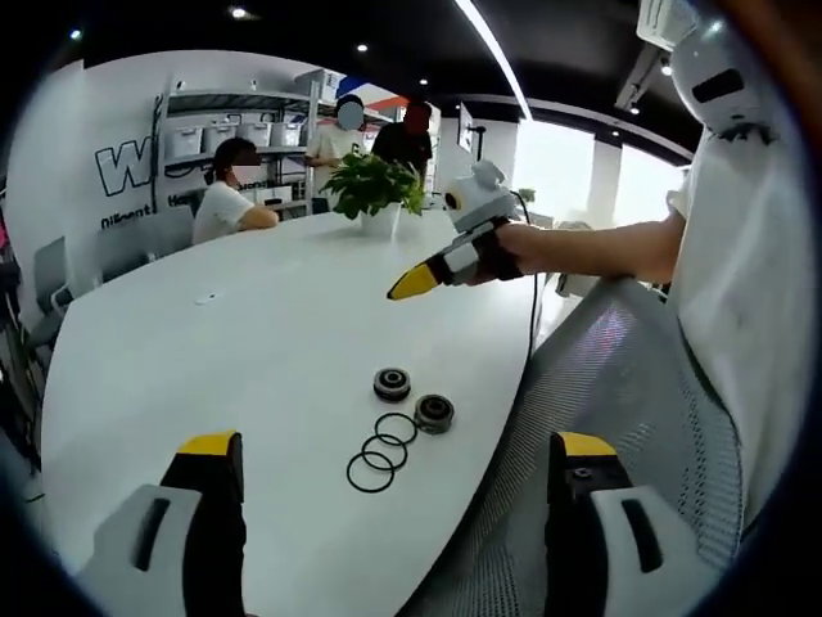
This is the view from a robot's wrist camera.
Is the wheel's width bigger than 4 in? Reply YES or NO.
NO.
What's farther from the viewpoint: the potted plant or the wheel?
The potted plant.
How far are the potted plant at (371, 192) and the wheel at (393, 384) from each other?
About 29.8 in.
